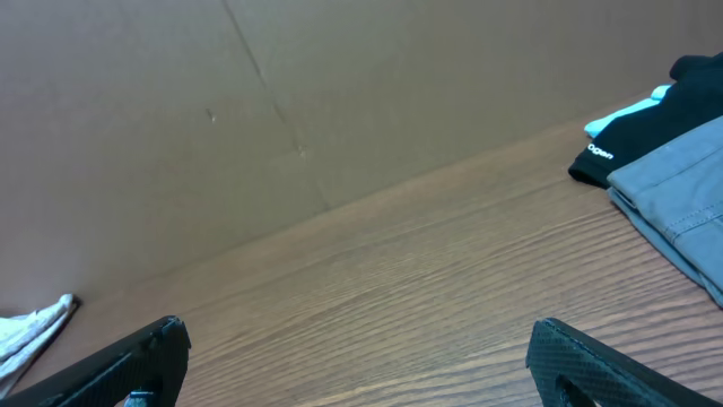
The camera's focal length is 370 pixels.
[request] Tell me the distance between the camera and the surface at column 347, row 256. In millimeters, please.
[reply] Somewhere near 495 millimeters.
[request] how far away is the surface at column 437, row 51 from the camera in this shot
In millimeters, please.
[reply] The depth is 537 millimeters.
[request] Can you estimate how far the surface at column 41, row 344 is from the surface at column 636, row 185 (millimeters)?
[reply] My estimate is 873 millimeters.
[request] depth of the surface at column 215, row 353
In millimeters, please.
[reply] 426 millimeters.
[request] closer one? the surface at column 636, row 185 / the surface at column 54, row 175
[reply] The surface at column 636, row 185 is closest.
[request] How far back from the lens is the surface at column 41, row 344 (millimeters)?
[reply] It's about 610 millimeters away.
